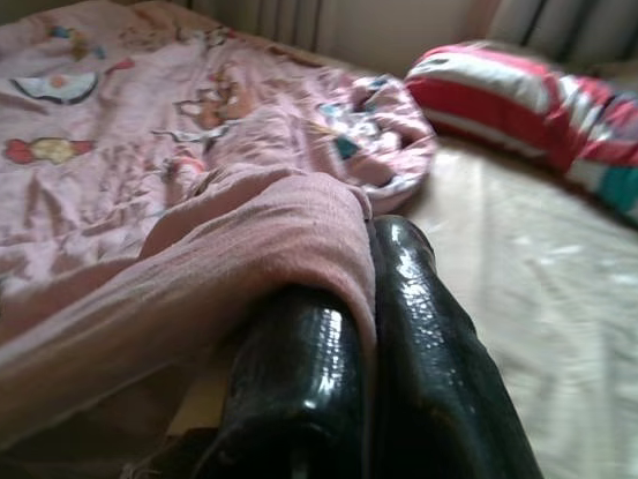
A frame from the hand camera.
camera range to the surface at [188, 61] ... 1.07m
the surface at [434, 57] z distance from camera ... 1.14m
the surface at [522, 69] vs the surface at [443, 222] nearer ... the surface at [443, 222]
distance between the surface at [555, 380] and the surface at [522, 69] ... 0.78m
